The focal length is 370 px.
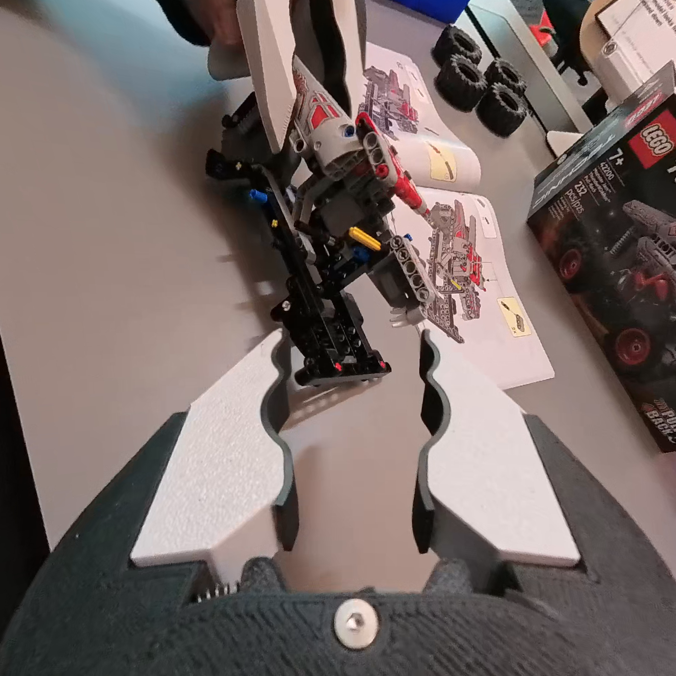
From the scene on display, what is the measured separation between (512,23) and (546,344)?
0.621 m

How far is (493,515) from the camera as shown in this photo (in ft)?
0.210

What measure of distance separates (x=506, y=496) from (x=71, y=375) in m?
0.189

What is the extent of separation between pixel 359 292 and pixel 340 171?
0.296 ft

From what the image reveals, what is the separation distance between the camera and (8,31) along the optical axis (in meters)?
0.246

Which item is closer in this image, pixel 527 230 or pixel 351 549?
pixel 351 549

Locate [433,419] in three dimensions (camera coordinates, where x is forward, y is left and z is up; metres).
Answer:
(0.102, -0.027, -0.024)

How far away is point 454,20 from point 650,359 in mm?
500

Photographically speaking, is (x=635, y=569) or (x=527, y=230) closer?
(x=635, y=569)

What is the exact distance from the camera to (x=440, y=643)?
0.145 ft

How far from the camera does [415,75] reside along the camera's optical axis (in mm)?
426

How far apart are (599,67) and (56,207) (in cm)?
53.0

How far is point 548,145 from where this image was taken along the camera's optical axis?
0.498 metres

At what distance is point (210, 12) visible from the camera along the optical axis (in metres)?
0.225

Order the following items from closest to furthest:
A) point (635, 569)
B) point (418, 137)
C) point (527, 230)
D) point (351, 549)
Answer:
1. point (635, 569)
2. point (351, 549)
3. point (418, 137)
4. point (527, 230)

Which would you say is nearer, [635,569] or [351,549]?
[635,569]

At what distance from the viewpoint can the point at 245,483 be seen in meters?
0.072

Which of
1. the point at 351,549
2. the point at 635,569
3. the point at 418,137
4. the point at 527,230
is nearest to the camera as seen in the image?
the point at 635,569

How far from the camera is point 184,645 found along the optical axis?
0.045 m

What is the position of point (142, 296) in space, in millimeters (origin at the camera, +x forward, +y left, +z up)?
(205, 103, 21)

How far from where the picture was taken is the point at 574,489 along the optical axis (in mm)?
68

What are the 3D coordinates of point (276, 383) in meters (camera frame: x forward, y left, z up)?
(0.102, 0.016, -0.013)

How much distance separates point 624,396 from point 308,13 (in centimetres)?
39.4
